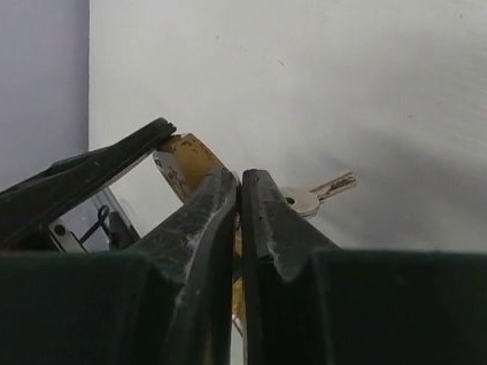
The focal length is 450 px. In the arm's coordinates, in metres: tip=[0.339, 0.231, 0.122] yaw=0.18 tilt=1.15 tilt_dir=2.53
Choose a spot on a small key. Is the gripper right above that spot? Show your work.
Small key: pixel (304, 201)
Spot straight below the gripper: (447, 136)
Gap right in the image ≈ 0.004 m
Gap up in the image ≈ -0.014 m
Image right, in the arm's axes = (cos(yaw), sin(yaw)) = (cos(0.18), sin(0.18)) = (0.984, 0.179)
Image up, in the arm's axes = (-sin(yaw), cos(yaw)) = (-0.179, 0.984)
Move = gap right × image right + gap up × image up = 0.004 × (0.984, 0.179) + (-0.014) × (-0.179, 0.984) = (0.006, -0.013) m
Goal = tip + move = (0.339, 0.231) + (0.006, -0.013) = (0.345, 0.218) m
Length of the move = √(0.006² + (-0.013)²) = 0.014 m
Lined up (within 0.02 m)? 0.014 < 0.02, so yes
